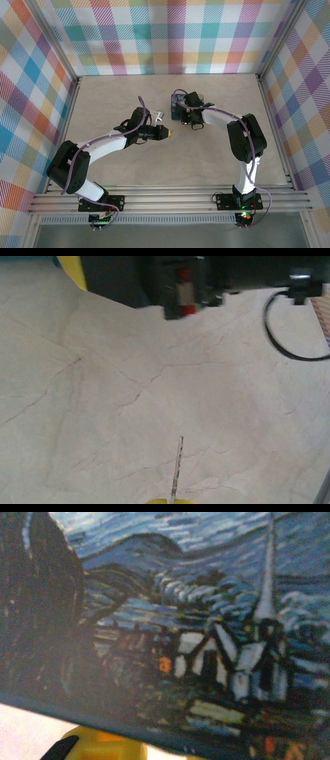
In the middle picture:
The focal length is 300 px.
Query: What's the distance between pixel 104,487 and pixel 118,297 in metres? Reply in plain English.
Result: The straight-line distance between pixel 104,487 and pixel 118,297 is 0.124 meters.
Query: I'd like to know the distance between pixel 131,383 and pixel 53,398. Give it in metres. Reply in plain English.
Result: Taking depth into account, pixel 131,383 and pixel 53,398 are 0.064 meters apart.
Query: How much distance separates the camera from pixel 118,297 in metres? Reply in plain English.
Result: The distance from the camera to pixel 118,297 comes out to 0.162 meters.
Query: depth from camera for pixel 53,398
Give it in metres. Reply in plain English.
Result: The distance from the camera to pixel 53,398 is 0.198 meters.
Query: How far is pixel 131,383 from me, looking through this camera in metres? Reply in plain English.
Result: In camera coordinates, pixel 131,383 has a depth of 0.242 meters.
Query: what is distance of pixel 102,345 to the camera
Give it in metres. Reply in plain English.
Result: Pixel 102,345 lies at roughly 0.234 meters from the camera.
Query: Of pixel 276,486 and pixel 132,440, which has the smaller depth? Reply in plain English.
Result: Of pixel 276,486 and pixel 132,440, nearest the camera position is pixel 132,440.
